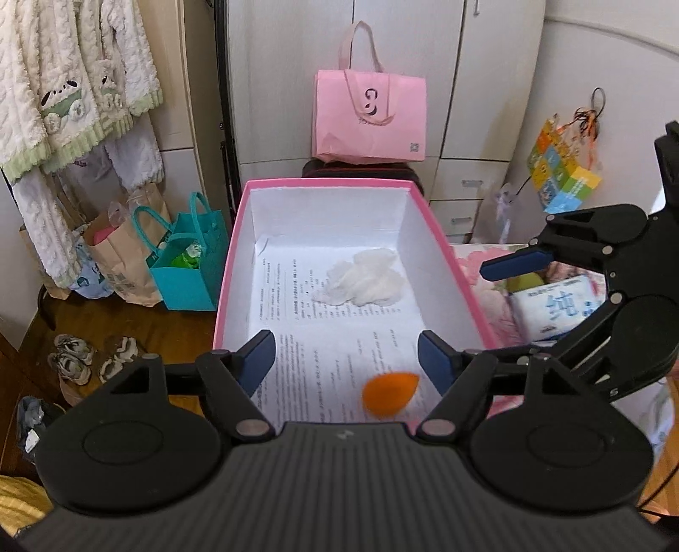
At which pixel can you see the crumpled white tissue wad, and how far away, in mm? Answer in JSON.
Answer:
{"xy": [365, 278], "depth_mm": 394}

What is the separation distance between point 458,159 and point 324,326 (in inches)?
37.82

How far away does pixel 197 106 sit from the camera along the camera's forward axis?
2.961 ft

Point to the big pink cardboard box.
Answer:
(437, 221)

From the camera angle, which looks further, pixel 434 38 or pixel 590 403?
pixel 434 38

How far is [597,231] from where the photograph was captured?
153 mm

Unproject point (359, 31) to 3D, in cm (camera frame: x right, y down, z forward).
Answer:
(4.3, -64.4, 70.9)

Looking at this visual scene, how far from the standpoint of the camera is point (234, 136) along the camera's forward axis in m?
0.87

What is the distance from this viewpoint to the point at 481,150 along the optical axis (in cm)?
105.1

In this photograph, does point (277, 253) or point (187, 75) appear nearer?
point (277, 253)

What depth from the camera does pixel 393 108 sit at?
2.590 feet

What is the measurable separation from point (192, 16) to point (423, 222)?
39.43 inches

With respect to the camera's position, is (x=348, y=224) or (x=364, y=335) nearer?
(x=364, y=335)

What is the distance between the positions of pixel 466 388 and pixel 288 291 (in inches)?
12.17

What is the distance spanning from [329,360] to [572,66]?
1.12m

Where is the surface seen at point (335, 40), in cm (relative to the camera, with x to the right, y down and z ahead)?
(-2.3, -61.5, 72.1)

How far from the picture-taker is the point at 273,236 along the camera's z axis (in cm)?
40.4

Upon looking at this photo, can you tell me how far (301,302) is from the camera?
1.181 ft

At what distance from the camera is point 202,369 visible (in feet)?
0.29
